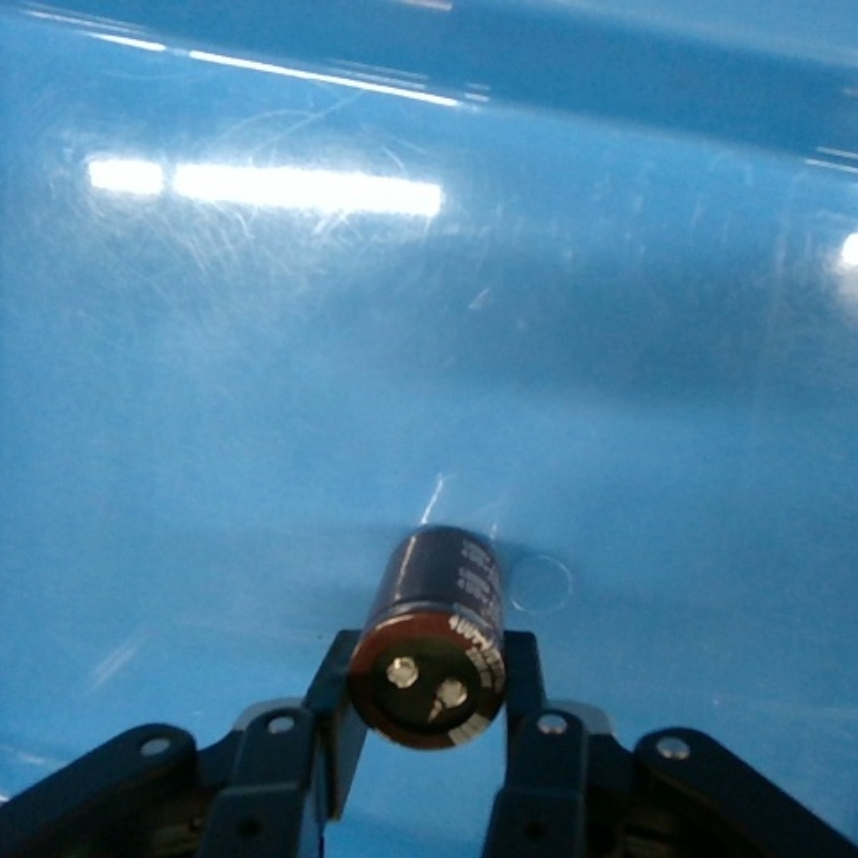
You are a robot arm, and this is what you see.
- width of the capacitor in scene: 2.7 centimeters.
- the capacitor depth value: 12.7 centimeters.
